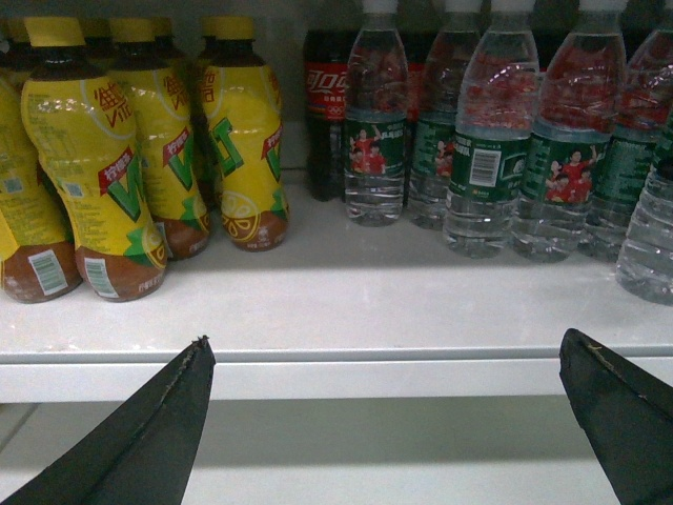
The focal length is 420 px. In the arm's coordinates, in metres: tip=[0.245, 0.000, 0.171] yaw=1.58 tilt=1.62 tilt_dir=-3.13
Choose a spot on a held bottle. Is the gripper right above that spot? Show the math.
Held bottle: at (647, 237)
Going straight down, the gripper lands: below the image
Offset right in the image ≈ 0.231 m
Offset up in the image ≈ 0.223 m
Image right, in the arm's axes = (cos(yaw), sin(yaw)) = (cos(1.58), sin(1.58)) = (-0.009, 1.000)
Image up, in the arm's axes = (-sin(yaw), cos(yaw)) = (-1.000, -0.009)
Move = offset right × image right + offset up × image up = 0.231 × (-0.009, 1.000) + 0.223 × (-1.000, -0.009) = (-0.225, 0.229) m
New position = tip + move = (0.245, 0.000) + (-0.225, 0.229) = (0.020, 0.229) m
Distance to move = √((-0.225)² + 0.229²) = 0.321 m
Lined up (within 0.02 m)? 0.321 ≥ 0.02, so no
